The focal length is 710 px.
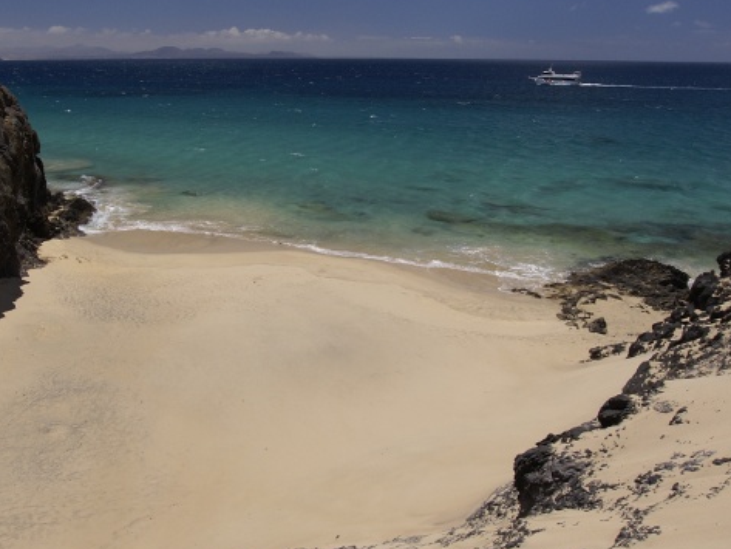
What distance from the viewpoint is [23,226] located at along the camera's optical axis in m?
18.7

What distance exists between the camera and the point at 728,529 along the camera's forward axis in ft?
20.7

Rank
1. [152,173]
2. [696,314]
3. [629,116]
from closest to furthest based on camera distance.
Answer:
1. [696,314]
2. [152,173]
3. [629,116]

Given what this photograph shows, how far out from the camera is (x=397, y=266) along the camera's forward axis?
893 inches

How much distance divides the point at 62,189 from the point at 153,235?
9851 mm

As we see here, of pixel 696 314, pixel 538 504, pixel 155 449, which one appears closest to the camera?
pixel 538 504

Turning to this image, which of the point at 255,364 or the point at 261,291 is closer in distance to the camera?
the point at 255,364

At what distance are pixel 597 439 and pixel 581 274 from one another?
1380cm

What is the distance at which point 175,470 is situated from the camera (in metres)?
11.0

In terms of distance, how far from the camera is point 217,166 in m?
38.3

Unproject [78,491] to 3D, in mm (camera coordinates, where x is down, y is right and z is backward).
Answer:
(3093, -4170, -10091)

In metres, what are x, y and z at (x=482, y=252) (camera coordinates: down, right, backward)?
(-0.82, 3.91, -24.75)

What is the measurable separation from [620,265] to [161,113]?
53.3 metres

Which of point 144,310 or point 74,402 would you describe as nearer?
point 74,402

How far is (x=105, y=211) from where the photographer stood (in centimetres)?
2821

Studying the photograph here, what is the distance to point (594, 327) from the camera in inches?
708

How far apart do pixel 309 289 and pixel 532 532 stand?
36.2 feet

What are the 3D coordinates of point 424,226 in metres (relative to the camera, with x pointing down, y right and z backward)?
(-1.94, 2.17, -27.74)

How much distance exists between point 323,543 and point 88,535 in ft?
10.1

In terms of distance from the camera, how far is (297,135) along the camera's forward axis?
51933 millimetres

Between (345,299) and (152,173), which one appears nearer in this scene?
(345,299)

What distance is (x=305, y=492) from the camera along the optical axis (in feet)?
34.9

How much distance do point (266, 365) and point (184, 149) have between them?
32.5 m
